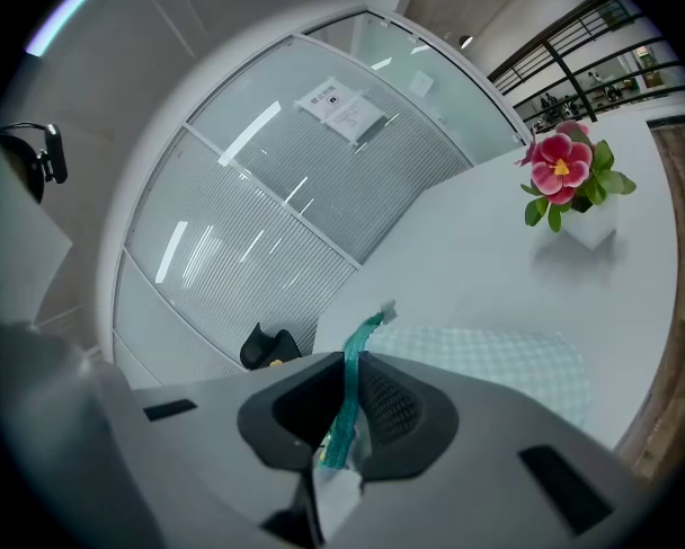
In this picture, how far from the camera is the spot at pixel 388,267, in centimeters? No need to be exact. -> Depth: 61 cm.
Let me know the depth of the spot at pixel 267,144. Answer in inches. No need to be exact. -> Estimated at 32 in.
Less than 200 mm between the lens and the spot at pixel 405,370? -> yes
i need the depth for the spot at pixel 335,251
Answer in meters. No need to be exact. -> Roughly 0.94 m from the viewpoint.
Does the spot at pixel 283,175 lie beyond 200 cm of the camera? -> no
